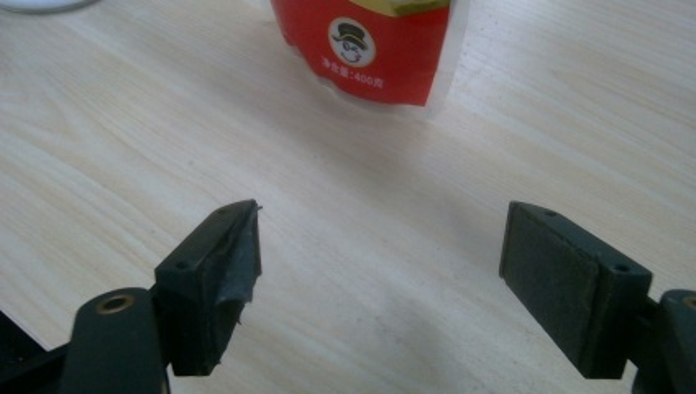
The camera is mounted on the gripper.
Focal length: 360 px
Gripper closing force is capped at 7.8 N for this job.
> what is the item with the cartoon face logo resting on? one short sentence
It's resting on the light wood-grain surface.
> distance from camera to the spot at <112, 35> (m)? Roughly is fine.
0.20
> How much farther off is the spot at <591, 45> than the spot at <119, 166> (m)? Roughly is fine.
0.07
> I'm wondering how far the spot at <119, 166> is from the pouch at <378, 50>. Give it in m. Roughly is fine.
0.12
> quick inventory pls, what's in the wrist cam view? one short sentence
A red plastic packet, part of a whitish object at the top-left corner, a light wood-grain surface and two dark gripper fingers.
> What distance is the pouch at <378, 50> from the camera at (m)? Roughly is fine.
0.14
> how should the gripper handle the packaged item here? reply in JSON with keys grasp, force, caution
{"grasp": "pinch across the sides of the packet", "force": "gentle", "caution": "flexible plastic, avoid puncturing or squeezing out the contents"}
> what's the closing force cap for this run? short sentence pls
The closing force is capped at 7.8 N.
